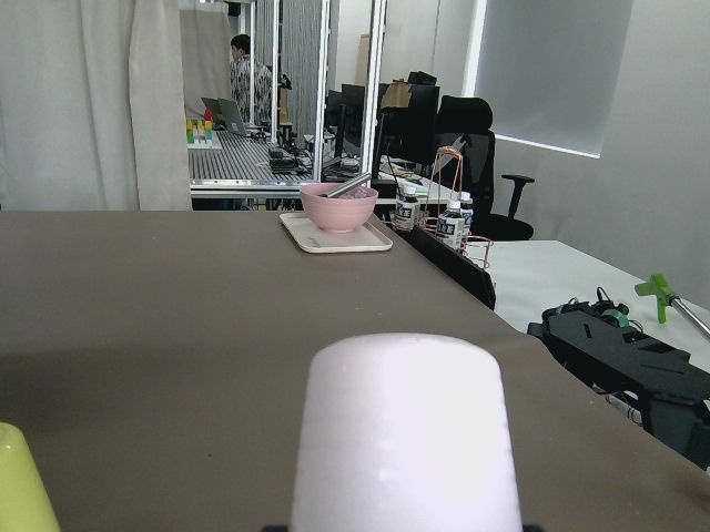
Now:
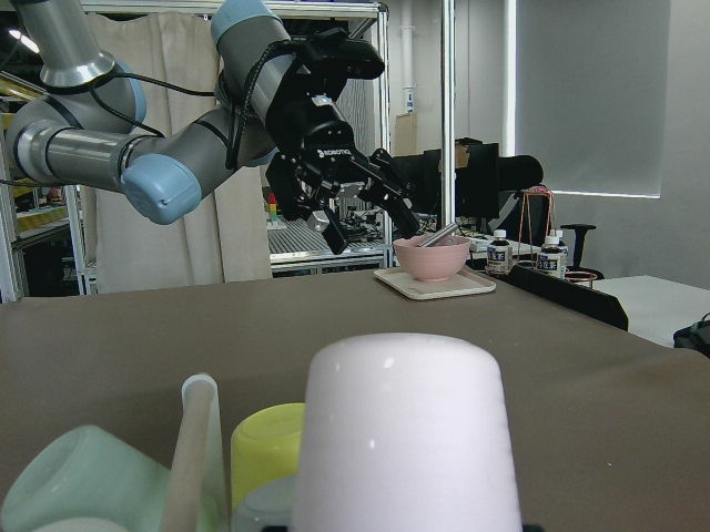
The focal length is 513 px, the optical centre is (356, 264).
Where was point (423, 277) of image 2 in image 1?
[326, 227]
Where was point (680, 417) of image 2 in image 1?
hidden
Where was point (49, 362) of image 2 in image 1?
out of view
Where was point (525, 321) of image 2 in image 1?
[402, 289]
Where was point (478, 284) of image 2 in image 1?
[378, 240]
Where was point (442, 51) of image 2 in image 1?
out of view
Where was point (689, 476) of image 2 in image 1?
hidden
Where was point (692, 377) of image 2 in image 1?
[525, 367]
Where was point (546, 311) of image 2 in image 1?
[428, 279]
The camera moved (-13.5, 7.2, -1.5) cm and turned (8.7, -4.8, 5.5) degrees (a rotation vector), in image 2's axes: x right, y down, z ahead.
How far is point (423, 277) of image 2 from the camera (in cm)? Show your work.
In image 1: (326, 227)
Lens distortion: small
Corrected for the turn = (326, 227) rotated by (-8.7, 4.8, -5.5) degrees = (369, 306)
Parallax in x = 369 - 423 = -54 px
Pixels from centre = 369 - 356 = 13 px
Depth = (focal length × move right - pixels from centre × move ahead) / parallax = (513 × (-13.5) - 13 × (-1.5)) / (-54) = (-6925.5 - (-19.5)) / (-54) = -6906 / (-54) = 127.9 cm
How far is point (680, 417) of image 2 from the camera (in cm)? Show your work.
In image 1: hidden, so can't triangulate
Depth by eye ≈ 58.0 cm
